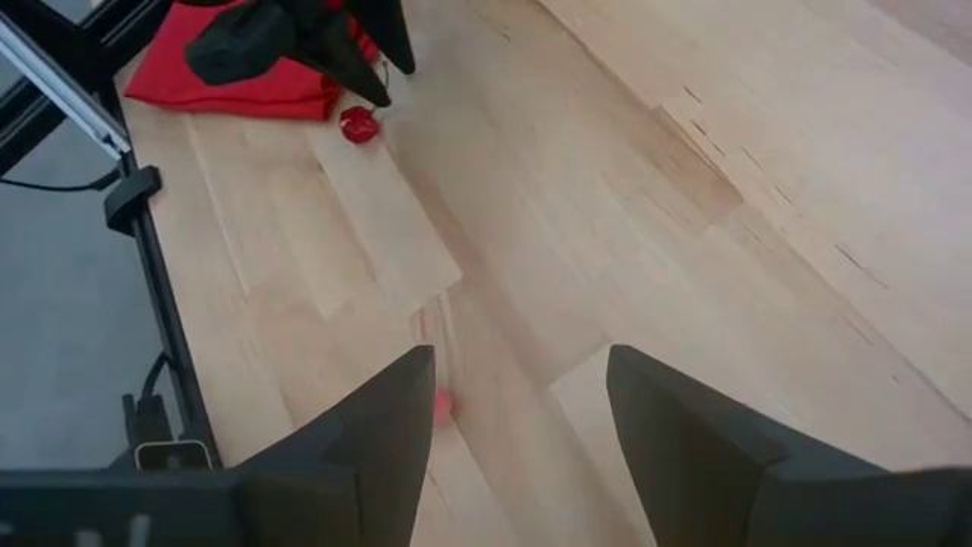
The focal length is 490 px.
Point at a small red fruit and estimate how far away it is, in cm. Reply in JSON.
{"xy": [360, 125], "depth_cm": 33.4}
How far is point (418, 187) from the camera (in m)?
0.315
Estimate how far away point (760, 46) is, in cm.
26.2
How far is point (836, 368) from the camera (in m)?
0.209
